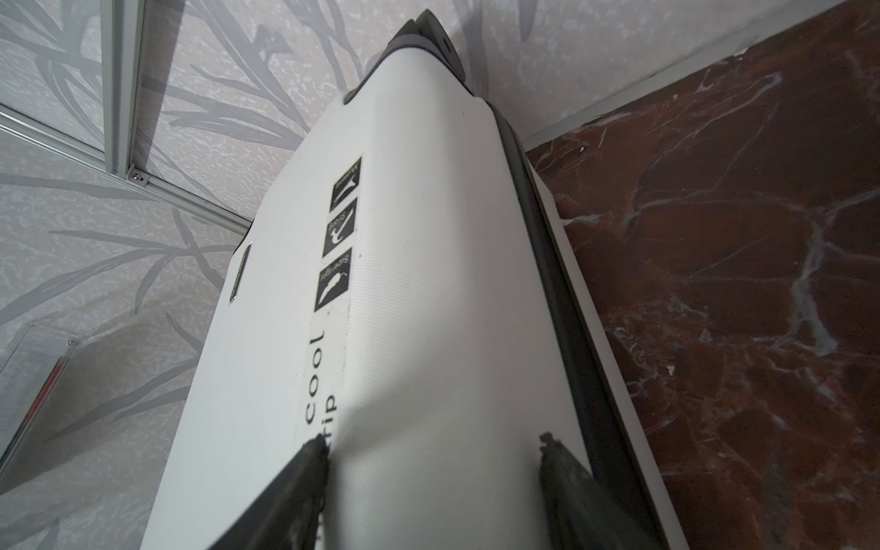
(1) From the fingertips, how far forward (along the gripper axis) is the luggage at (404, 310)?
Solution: 2.7 cm
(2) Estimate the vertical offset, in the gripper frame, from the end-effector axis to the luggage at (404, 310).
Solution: up: 3.2 cm
